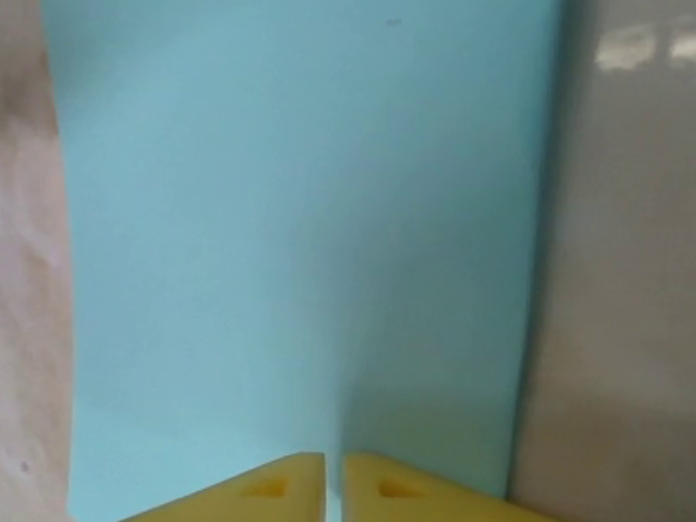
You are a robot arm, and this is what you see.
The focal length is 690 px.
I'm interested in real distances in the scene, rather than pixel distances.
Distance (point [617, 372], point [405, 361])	24 mm
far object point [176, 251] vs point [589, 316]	point [176, 251]
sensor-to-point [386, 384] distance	84 mm
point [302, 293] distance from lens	90 mm
